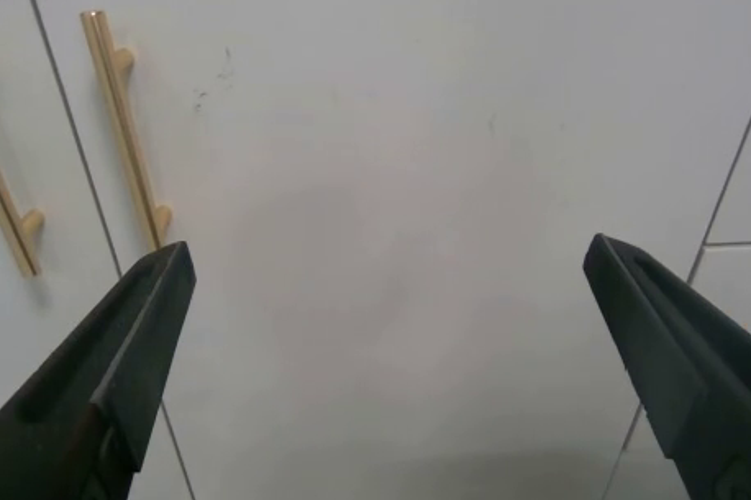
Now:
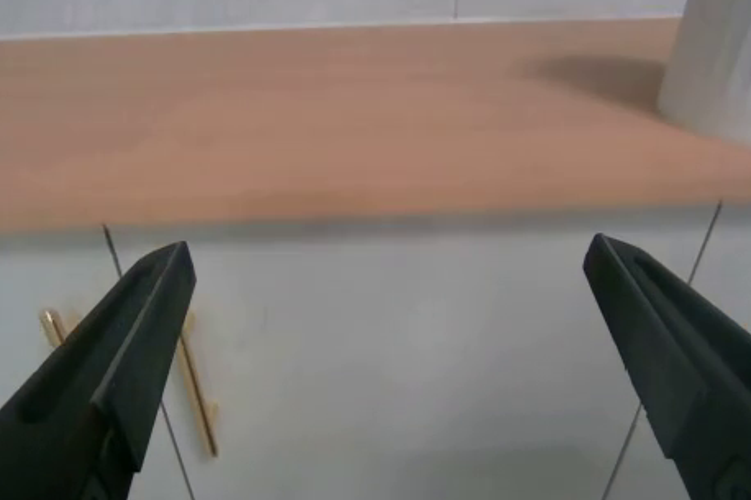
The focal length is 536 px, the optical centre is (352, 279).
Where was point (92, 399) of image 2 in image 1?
on the gripper
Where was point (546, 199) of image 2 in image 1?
out of view
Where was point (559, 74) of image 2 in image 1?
out of view
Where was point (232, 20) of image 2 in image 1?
out of view
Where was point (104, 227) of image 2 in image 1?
out of view
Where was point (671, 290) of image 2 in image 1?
on the gripper
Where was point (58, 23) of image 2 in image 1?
out of view
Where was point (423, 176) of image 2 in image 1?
out of view
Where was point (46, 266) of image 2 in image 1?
out of view
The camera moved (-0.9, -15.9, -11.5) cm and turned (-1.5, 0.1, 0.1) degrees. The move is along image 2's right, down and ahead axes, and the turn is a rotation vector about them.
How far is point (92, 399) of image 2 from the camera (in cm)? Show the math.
In image 1: it moves with the camera, so can't triangulate
Depth by eye ≈ 8.3 cm
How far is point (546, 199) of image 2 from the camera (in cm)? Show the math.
In image 1: out of view, so can't triangulate
Depth by eye ≈ 30.7 cm
